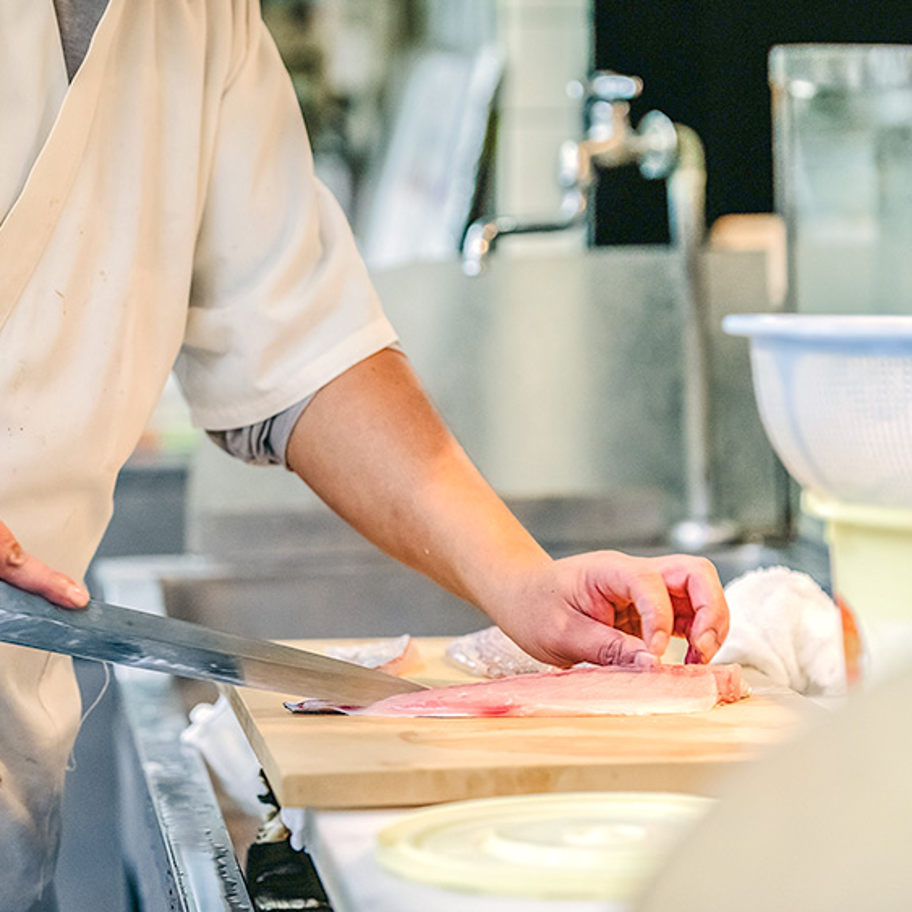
Let me know the depth of the long kitchen knife at [107, 630].
=> 1.25 meters
how wide would u say the chrome faucet at [686, 237] is
=> 0.24 meters
Can you estimate how far the chrome faucet at [686, 237] is from the wooden cutting board at [502, 745]?
=> 1.25 meters
Estimate, in the real 3D scene, the distance from the long kitchen knife at [107, 630] to the white towel at [786, 630].
=> 0.43 meters
Can u tell how long the chrome faucet at [686, 237] is
=> 0.48 meters
